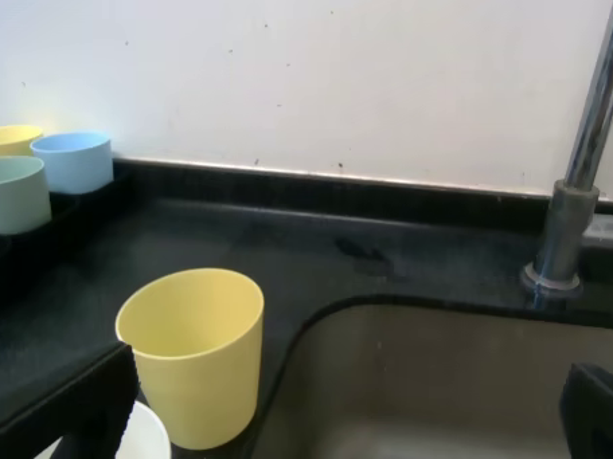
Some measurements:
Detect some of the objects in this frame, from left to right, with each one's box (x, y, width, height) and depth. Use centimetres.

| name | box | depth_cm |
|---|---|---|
| blue cup | [31, 132, 82, 63] | 46.2 |
| yellow cup | [116, 268, 147, 182] | 27.7 |

